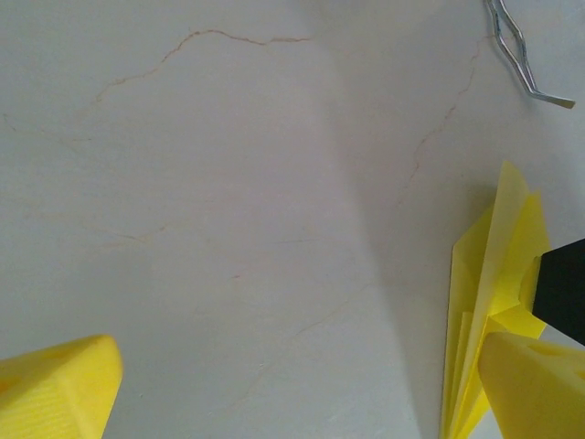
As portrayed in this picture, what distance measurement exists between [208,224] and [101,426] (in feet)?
0.338

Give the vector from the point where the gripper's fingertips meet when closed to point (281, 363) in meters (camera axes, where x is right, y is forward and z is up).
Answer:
(-0.008, 0.090, -0.039)

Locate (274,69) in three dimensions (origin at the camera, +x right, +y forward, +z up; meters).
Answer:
(-0.011, 0.207, 0.086)

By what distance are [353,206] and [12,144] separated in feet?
0.556

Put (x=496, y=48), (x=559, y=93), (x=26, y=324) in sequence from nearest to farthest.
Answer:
(x=26, y=324) < (x=496, y=48) < (x=559, y=93)

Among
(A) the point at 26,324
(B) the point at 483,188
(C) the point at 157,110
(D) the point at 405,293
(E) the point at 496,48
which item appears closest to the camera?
(A) the point at 26,324

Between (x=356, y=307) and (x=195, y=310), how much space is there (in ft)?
0.299

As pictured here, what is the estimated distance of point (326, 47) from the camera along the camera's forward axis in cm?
22.5

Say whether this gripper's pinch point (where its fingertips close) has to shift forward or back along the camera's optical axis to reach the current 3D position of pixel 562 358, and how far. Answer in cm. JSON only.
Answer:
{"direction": "back", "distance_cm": 2.0}

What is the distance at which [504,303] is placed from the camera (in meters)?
0.240

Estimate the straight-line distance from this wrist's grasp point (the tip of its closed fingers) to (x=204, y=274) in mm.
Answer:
92

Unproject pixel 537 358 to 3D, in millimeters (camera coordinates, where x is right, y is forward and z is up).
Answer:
(51, 74, -29)

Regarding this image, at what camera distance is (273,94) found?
0.204 metres

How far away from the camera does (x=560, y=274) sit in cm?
19.2

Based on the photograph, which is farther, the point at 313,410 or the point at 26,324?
the point at 313,410

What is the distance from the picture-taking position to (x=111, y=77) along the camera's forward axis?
168mm

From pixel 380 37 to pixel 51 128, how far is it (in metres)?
0.207

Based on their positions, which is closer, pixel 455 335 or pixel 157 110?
pixel 157 110

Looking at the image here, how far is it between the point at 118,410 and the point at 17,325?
0.175 ft

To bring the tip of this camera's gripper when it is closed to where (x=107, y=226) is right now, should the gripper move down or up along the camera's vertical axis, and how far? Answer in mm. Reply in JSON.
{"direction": "up", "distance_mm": 32}

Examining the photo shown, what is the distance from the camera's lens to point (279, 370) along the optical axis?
18.3 centimetres

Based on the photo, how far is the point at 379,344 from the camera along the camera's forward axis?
0.693 feet

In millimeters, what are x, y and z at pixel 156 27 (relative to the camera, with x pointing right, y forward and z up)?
(-69, 180, 97)

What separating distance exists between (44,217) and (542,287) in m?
0.252

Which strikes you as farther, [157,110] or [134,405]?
[157,110]

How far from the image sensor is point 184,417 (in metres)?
0.161

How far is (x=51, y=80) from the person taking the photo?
0.515 feet
